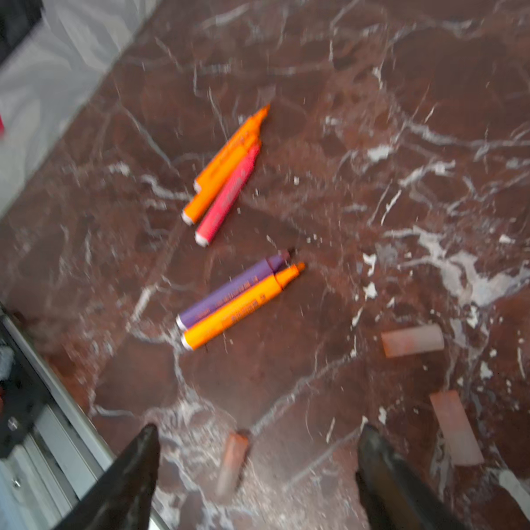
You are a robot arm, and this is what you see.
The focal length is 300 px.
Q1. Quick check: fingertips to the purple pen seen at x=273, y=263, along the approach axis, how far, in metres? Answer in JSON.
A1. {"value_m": 0.172}

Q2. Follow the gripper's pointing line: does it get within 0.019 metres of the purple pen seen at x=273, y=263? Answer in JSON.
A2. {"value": false}

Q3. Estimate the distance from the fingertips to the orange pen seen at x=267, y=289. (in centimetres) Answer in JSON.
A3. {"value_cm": 16.1}

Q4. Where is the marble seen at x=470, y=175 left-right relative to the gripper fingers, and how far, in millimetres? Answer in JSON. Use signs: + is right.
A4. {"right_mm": 172}

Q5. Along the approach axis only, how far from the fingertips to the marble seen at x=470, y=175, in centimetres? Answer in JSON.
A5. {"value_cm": 17.5}

